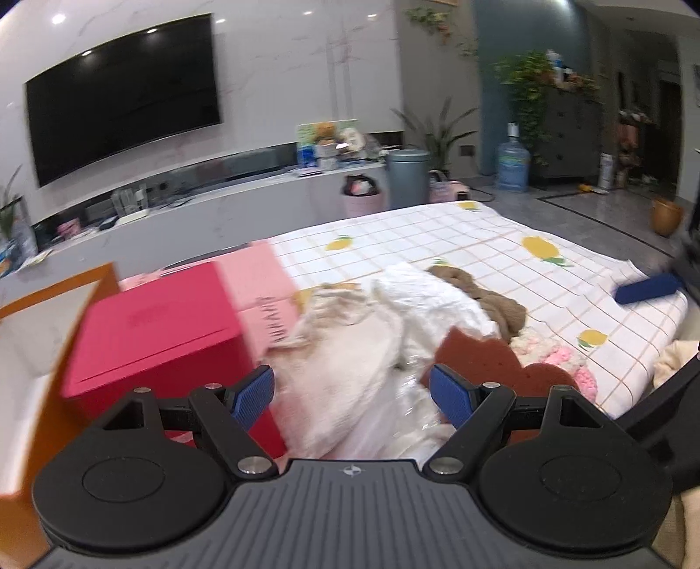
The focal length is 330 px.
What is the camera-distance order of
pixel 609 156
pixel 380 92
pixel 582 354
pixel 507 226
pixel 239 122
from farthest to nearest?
pixel 609 156, pixel 380 92, pixel 239 122, pixel 507 226, pixel 582 354

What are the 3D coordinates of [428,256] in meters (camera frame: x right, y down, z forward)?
(0.117, -0.055, 0.483)

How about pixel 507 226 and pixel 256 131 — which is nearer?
pixel 507 226

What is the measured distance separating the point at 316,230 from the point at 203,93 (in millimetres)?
1392

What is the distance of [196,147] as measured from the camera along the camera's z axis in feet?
5.171

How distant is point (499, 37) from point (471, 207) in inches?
97.98

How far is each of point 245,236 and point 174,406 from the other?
1.711 meters

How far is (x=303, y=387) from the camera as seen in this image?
238mm

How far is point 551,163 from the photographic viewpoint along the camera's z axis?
2.349 metres

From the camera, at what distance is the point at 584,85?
212.5 centimetres

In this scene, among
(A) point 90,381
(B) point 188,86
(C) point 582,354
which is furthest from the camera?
(B) point 188,86

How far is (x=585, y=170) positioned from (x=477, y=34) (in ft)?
5.877

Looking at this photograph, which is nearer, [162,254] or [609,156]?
[162,254]

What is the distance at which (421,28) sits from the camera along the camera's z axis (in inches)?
66.74

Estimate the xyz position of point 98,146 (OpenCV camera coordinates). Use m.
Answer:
(-1.353, -0.787, 1.227)

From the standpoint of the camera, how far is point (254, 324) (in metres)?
0.367

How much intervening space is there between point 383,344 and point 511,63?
2.909m

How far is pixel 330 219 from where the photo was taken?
6.025 ft

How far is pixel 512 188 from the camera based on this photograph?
2.335m

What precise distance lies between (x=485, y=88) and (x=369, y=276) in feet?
8.290

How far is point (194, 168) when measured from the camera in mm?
1635

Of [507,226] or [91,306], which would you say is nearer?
[91,306]

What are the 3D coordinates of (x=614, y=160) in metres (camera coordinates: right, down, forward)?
(3.008, -1.512, 2.593)
